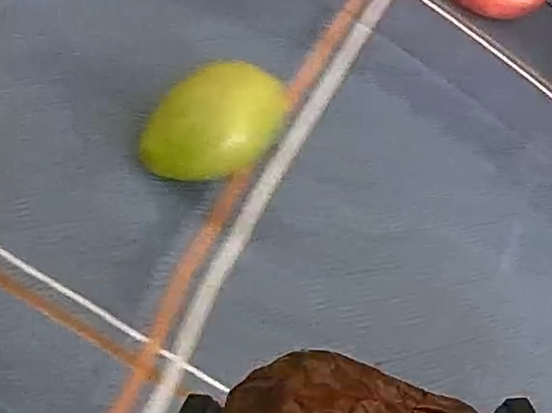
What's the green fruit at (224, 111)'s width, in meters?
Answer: approximately 0.036m
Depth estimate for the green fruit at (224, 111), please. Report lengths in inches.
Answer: approximately 7.1in
